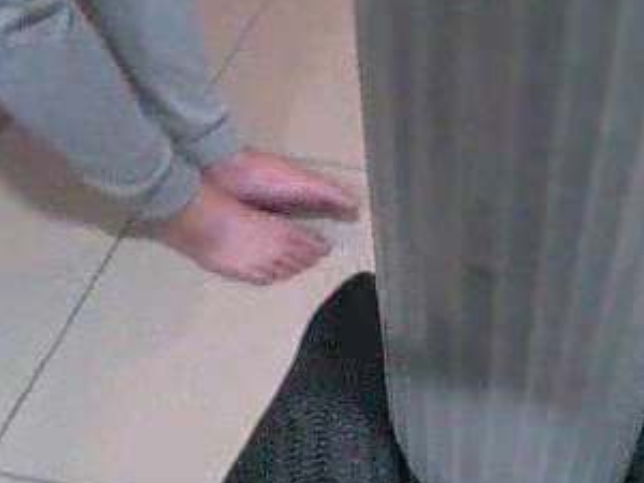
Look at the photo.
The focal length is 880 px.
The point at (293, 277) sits 1112 millimeters from the camera.
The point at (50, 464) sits 947 millimeters from the camera.
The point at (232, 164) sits 1157 millimeters from the camera.
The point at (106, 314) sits 1084 millimeters from the camera.
